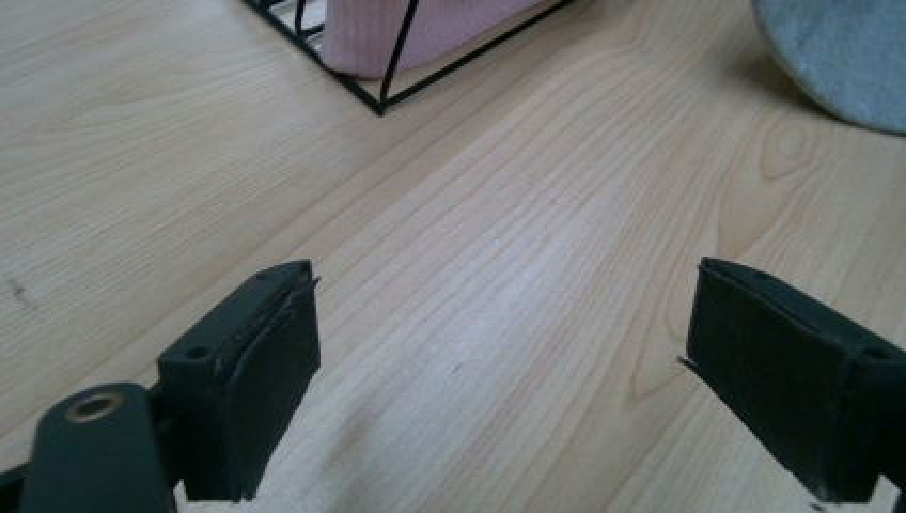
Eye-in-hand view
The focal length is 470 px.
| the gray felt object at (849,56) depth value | 25 cm |
